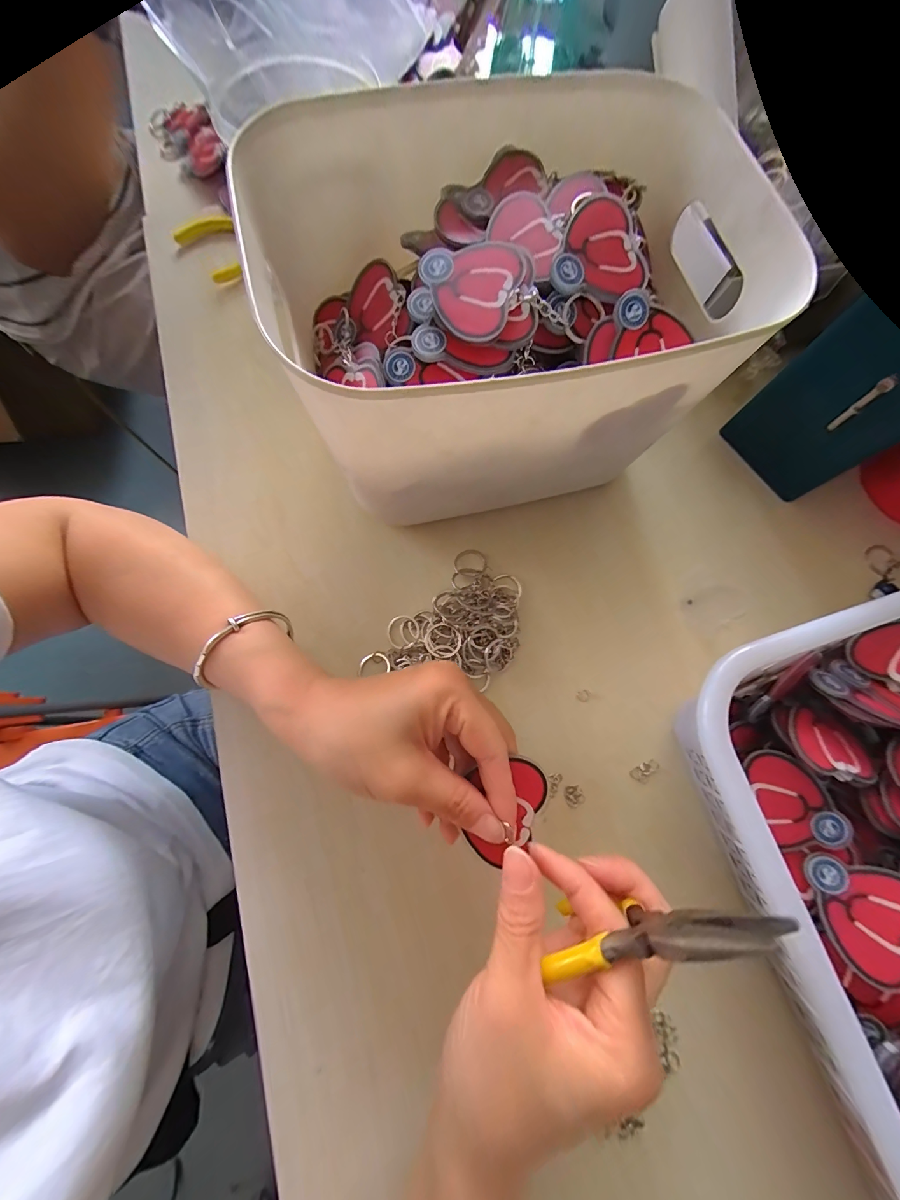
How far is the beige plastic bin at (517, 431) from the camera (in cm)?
23.6
